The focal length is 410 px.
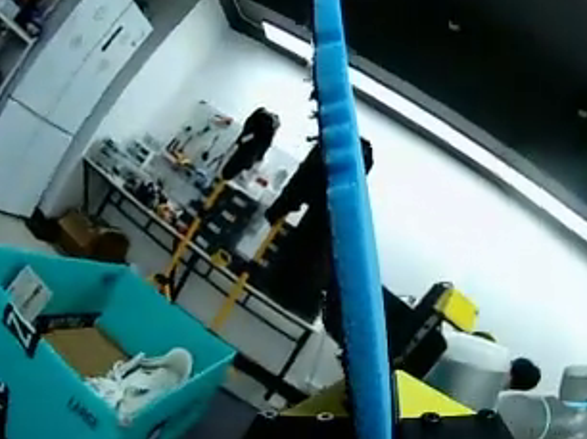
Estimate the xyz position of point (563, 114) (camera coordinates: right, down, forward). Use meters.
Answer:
(2.237, -0.922, 2.794)

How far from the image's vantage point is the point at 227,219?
290.6cm

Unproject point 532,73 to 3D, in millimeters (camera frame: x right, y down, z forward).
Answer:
(1896, -1223, 2738)

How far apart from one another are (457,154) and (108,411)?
3.369 metres

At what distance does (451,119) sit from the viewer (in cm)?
291.1

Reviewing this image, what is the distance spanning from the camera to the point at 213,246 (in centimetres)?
292.2

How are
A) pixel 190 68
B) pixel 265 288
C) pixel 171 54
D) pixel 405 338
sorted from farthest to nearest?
pixel 190 68 → pixel 171 54 → pixel 265 288 → pixel 405 338

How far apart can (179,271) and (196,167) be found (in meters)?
0.902

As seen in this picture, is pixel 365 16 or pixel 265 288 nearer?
pixel 265 288

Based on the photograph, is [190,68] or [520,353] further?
[190,68]

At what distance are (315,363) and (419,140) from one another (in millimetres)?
2089

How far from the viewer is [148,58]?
10.094 feet

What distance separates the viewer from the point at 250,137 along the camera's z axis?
2699mm

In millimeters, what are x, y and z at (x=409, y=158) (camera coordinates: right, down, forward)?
(975, -526, 3313)

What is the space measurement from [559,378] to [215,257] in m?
3.030

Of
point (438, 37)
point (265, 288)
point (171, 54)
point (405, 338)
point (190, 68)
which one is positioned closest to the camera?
point (405, 338)

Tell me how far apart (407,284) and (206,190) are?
1.744 meters

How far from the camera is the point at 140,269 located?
3.501m

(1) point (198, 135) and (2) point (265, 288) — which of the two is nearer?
(2) point (265, 288)

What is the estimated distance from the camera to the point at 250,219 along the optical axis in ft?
9.515

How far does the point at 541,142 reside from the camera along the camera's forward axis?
2815mm

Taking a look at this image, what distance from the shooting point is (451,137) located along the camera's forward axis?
2945 mm

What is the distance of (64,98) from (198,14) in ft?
4.612
